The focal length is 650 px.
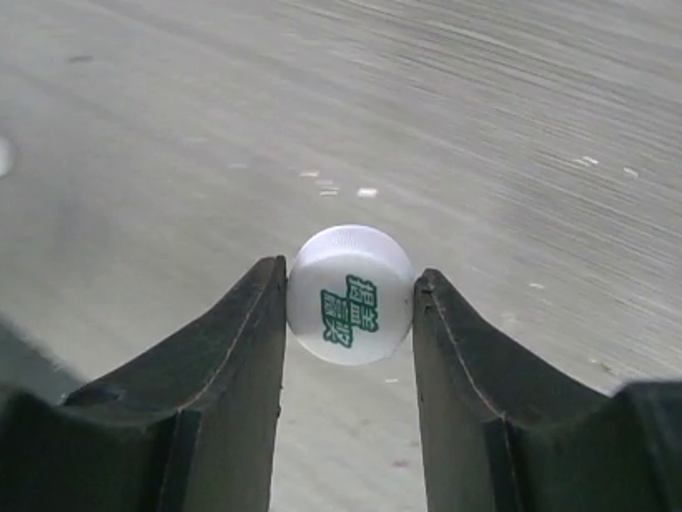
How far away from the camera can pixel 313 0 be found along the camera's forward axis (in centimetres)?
33.5

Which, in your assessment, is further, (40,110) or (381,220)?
(40,110)

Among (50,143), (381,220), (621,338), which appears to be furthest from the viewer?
(50,143)

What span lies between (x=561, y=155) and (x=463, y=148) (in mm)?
46

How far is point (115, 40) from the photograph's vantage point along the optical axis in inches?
15.56

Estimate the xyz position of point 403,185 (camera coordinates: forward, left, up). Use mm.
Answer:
(325, -31, 36)

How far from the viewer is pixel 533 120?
0.965 ft

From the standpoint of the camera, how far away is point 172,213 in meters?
0.388

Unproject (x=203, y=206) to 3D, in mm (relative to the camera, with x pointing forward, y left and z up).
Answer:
(378, 79, 29)

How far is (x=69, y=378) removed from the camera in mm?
437

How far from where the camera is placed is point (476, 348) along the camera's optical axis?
0.310ft

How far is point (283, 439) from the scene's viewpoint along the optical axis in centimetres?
37.0

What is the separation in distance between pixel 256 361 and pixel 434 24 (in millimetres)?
247

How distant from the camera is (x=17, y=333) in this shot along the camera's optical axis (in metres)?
0.454

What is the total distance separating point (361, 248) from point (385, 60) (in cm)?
20.7

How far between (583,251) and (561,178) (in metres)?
0.034

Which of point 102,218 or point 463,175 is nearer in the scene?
point 463,175

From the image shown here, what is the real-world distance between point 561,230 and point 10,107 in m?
0.367

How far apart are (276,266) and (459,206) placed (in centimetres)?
18.7

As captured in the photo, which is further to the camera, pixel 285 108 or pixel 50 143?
pixel 50 143

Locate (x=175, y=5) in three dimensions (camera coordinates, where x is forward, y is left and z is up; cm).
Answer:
(37.3, 9.7, 14.7)

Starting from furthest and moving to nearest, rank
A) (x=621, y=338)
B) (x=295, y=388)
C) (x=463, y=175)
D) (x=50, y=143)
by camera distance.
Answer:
(x=50, y=143)
(x=295, y=388)
(x=463, y=175)
(x=621, y=338)

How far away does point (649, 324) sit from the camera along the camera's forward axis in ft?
0.927
